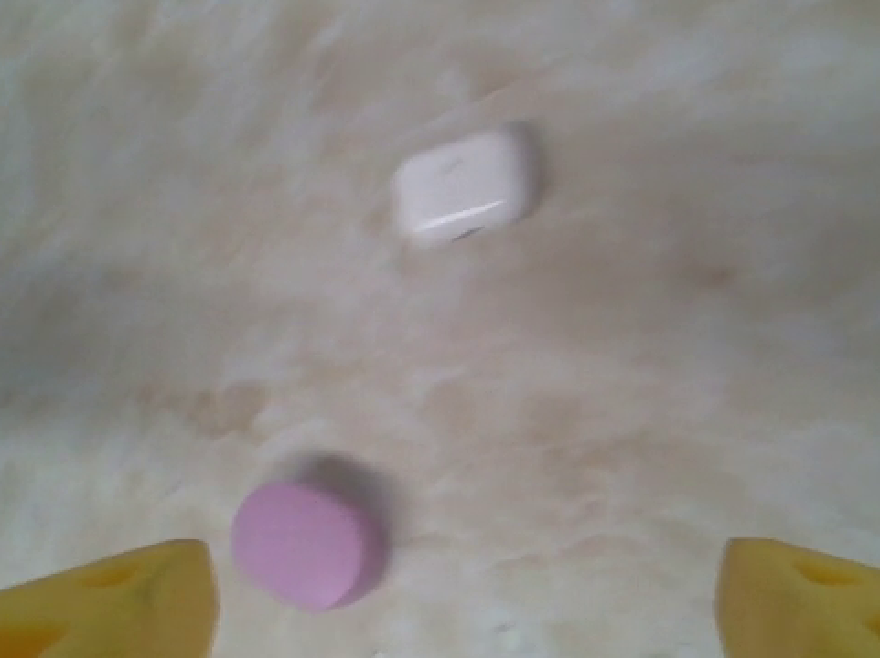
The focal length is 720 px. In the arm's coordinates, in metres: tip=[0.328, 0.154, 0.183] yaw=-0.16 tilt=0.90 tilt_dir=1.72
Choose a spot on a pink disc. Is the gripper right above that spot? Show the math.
Pink disc: pixel (310, 547)
Spot straight below the gripper: (649, 587)
Gap right in the picture ~ -0.119 m
Gap up in the picture ~ 0.015 m
Picture right, in the arm's axes = (cos(yaw), sin(yaw)) = (cos(-0.16), sin(-0.16)) = (0.987, -0.159)
Picture up, in the arm's axes = (-sin(yaw), cos(yaw)) = (0.159, 0.987)
Move = gap right * picture right + gap up * picture up = -0.119 * (0.987, -0.159) + 0.015 * (0.159, 0.987) = (-0.115, 0.034) m
New position = tip + move = (0.328, 0.154) + (-0.115, 0.034) = (0.213, 0.188) m
Length of the move = sqrt((-0.115)**2 + 0.034**2) = 0.120 m
Lined up (within 0.02 m)? 0.120 >= 0.02, so no
